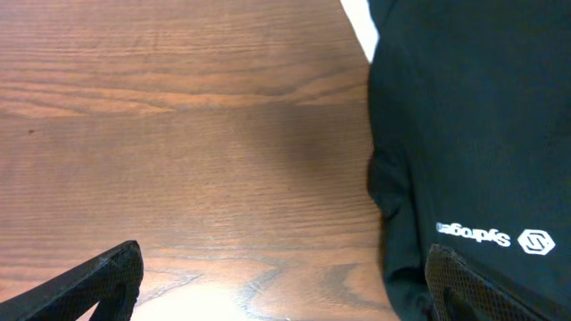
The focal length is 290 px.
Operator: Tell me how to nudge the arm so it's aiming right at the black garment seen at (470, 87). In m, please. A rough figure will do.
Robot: 0.21 m right, 0.01 m up
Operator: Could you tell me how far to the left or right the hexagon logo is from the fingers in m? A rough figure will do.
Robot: 0.24 m right
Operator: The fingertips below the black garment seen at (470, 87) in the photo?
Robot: Yes
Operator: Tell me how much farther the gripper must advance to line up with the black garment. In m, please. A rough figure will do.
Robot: About 0.25 m
